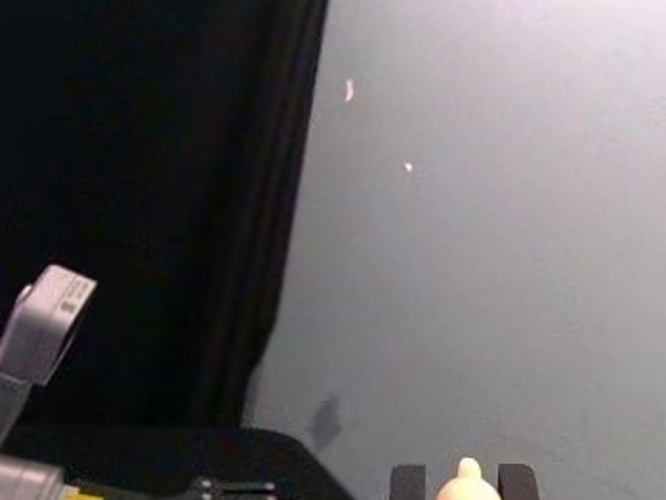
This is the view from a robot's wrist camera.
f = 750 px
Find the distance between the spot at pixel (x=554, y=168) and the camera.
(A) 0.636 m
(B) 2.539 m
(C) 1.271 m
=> A
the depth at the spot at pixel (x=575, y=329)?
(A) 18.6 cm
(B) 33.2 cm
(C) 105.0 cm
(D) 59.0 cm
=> D
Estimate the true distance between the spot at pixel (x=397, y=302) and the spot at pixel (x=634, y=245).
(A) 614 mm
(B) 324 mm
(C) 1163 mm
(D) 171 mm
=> B
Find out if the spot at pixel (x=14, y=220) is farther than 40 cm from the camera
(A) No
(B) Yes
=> B
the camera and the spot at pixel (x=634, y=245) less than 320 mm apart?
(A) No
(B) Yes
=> A
